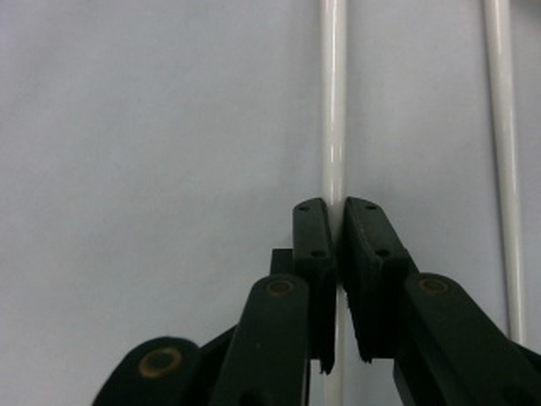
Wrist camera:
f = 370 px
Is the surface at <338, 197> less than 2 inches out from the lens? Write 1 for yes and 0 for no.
0
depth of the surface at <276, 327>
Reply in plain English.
The camera is 2.2 inches from the surface at <276, 327>.
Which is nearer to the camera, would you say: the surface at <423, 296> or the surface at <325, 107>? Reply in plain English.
Going with the surface at <423, 296>.
